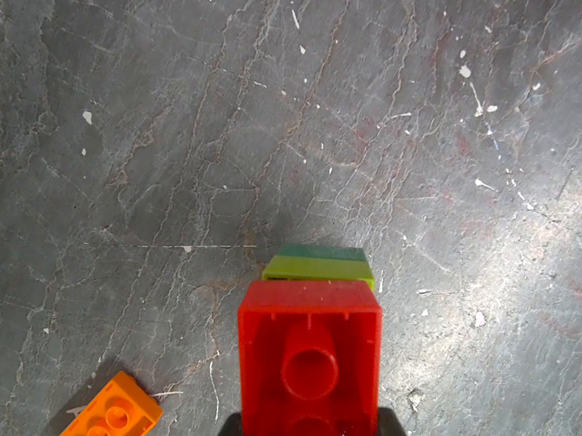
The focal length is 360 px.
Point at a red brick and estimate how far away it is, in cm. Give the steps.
Location: (309, 371)
Opposite edges: (242, 424), (376, 424)
Span in pixels = 376 - 242 = 134 px
True span ≈ 3.0 cm
Distance from the camera = focal length * true span / span in pixels = 360 * 3.0 / 134 = 8.1 cm
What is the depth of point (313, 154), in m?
0.175
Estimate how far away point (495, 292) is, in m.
0.180
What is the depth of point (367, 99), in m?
0.169
